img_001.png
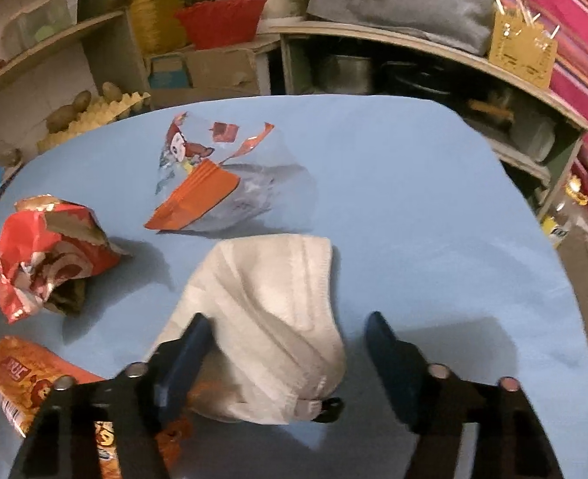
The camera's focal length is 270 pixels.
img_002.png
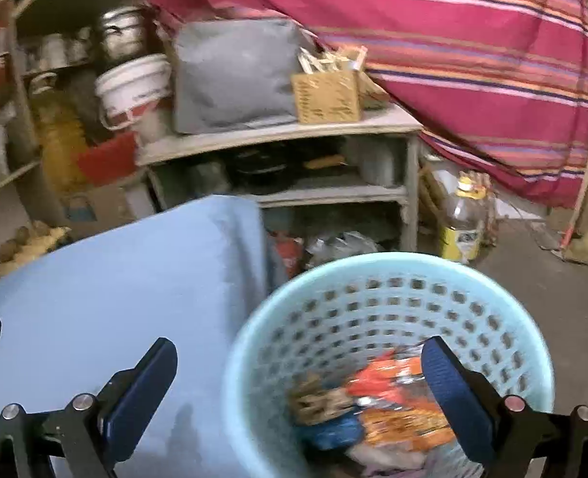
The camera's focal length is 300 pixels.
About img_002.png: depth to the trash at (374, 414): 0.264 m
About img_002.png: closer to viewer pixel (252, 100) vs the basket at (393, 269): The basket at (393, 269)
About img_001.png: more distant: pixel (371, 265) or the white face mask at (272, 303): Pixel (371, 265)
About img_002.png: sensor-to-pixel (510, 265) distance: 0.936 m
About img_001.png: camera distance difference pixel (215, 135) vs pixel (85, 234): 0.039 m
